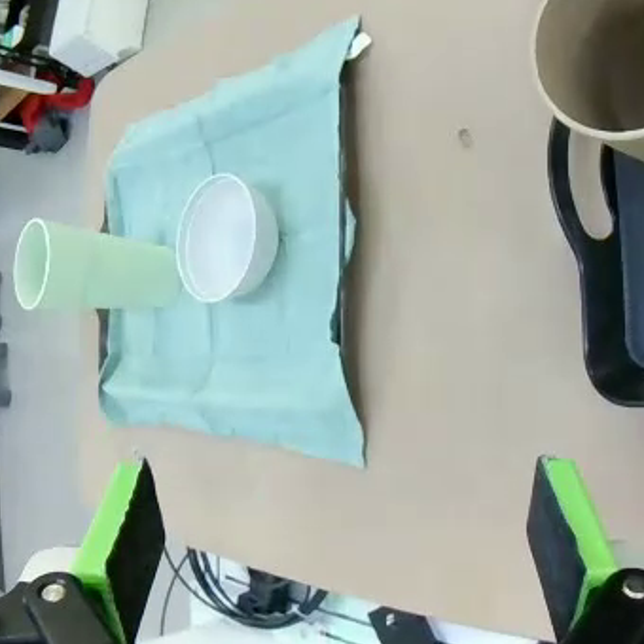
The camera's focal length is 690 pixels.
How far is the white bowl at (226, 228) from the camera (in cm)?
55.0
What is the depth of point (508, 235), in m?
0.43
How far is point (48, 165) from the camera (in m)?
2.40
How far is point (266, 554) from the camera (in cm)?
49.8
